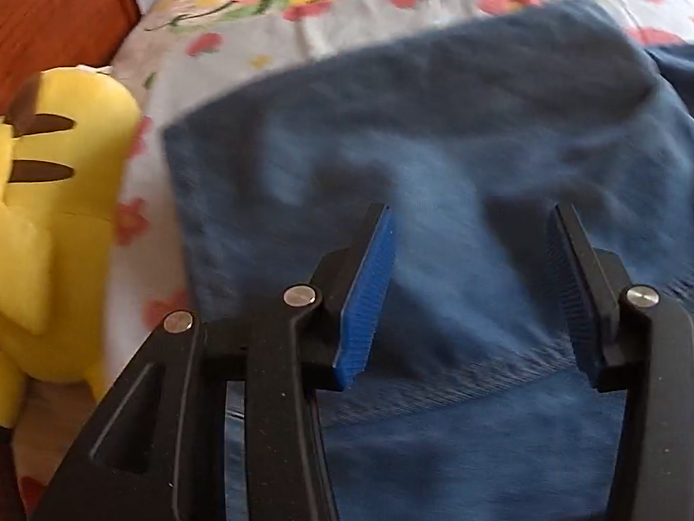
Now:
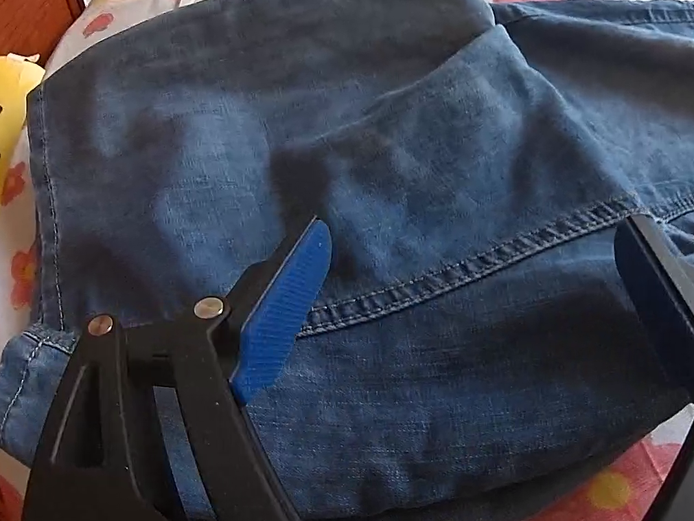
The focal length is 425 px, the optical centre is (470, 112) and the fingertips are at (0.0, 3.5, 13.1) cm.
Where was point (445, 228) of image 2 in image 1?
[652, 262]
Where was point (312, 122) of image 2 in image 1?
[511, 167]
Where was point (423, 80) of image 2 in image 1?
[619, 131]
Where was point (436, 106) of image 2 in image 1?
[635, 156]
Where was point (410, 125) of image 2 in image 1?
[615, 173]
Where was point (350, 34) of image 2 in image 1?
[536, 82]
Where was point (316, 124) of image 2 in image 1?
[515, 169]
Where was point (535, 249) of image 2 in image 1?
out of view
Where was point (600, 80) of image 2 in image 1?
out of view
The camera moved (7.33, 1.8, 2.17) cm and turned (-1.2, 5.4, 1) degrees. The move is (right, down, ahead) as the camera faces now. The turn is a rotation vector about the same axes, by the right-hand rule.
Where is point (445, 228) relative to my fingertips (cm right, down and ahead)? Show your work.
Match in image 1: (652, 262)
Lens distortion: too large to triangulate
Depth by eye ~ 14.9 cm
Right of the camera = (x - centre x) * depth / focal length = (445 - 470) * 14.9 / 425 = -0.9 cm
Down from the camera = (y - centre y) * depth / focal length = (228 - 112) * 14.9 / 425 = 4.1 cm
From the fingertips = (right, down, depth) - fingertips = (-0.9, 4.1, 14.9) - (0.0, 3.5, 13.1) = (-0.9, 0.6, 1.8) cm
Between the fingers? no
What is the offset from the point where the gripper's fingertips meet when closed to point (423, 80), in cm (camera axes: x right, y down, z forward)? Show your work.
Match in image 1: (619, 131)
Lens distortion: small
With the camera's turn undone = (619, 131) rotated by (1.2, -5.4, -1) degrees = (575, 119)
Parallax in x = 575 - 423 = 152 px
Pixels from centre = 575 - 470 = 105 px
Depth = (focal length * move right - pixels from centre * move ahead) / parallax = (425 * 7.33 - 105 * 2.17) / 152 = (3115.25 - 227.85) / 152 = 2887.4 / 152 = 19.0 cm
Right of the camera = (x - centre x) * depth / focal length = (423 - 470) * 19.0 / 425 = -2.1 cm
Down from the camera = (y - centre y) * depth / focal length = (80 - 112) * 19.0 / 425 = -1.4 cm
From the fingertips = (right, down, depth) - fingertips = (-2.1, -1.4, 19.0) - (0.0, 3.5, 13.1) = (-2.1, -4.9, 5.9) cm
Between the fingers? no
